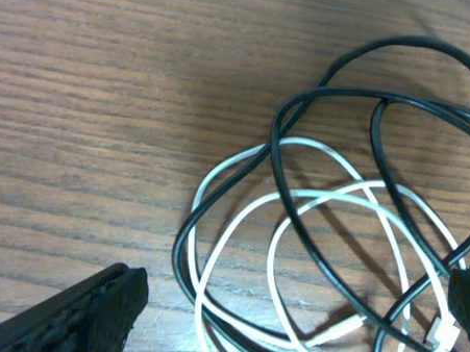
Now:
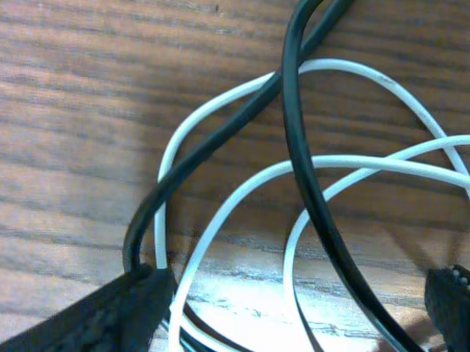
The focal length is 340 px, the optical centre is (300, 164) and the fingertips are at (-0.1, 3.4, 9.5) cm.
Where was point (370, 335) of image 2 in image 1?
[323, 309]
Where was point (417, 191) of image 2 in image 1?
[349, 214]
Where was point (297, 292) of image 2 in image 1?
[276, 279]
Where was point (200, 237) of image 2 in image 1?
[217, 243]
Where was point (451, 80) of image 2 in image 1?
[366, 149]
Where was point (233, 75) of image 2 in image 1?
[240, 145]
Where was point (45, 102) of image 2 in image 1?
[127, 160]
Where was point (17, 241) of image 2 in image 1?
[101, 245]
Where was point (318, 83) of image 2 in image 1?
[290, 151]
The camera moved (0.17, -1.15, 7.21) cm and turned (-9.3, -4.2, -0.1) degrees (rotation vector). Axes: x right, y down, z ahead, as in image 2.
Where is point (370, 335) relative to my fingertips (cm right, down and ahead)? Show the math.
In image 1: (323, 309)
Lens distortion: small
With the camera's turn undone = (323, 309) rotated by (9.3, 4.2, 0.1) degrees = (346, 248)
Parallax in y = 248 − 335 = -87 px
Pixels from centre = 248 − 164 = 84 px
Depth = (focal length × move down − pixels from centre × move ahead) / parallax = (340 × (-1.15) − 84 × 7.21) / (-87) = (-391 − 605.64) / (-87) = -996.64 / (-87) = 11.5 cm
Right of the camera = (x − centre x) × depth / focal length = (370 − 300) × 11.5 / 340 = 2.4 cm
Down from the camera = (y − centre y) × depth / focal length = (335 − 164) × 11.5 / 340 = 5.8 cm
Offset = (right, down, depth) − fingertips = (2.4, 5.8, 11.5) − (-0.1, 3.4, 9.5) = (2.5, 2.4, 2.0) cm
Would the fingertips close on that exact spot? no
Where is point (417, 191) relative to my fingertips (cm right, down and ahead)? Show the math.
In image 1: (349, 214)
Lens distortion: small
With the camera's turn undone = (349, 214) rotated by (9.3, 4.2, 0.1) degrees = (374, 159)
Parallax in x = 374 − 417 = -43 px
Pixels from centre = 374 − 300 = 74 px
Depth = (focal length × move right − pixels from centre × move ahead) / parallax = (340 × 0.17 − 74 × 7.21) / (-43) = (57.8 − 533.54) / (-43) = -475.74 / (-43) = 11.1 cm
Right of the camera = (x − centre x) × depth / focal length = (417 − 300) × 11.1 / 340 = 3.8 cm
Down from the camera = (y − centre y) × depth / focal length = (191 − 164) × 11.1 / 340 = 0.9 cm
Offset = (right, down, depth) − fingertips = (3.8, 0.9, 11.1) − (-0.1, 3.4, 9.5) = (3.9, -2.5, 1.6) cm
Would the fingertips close on that exact spot? no
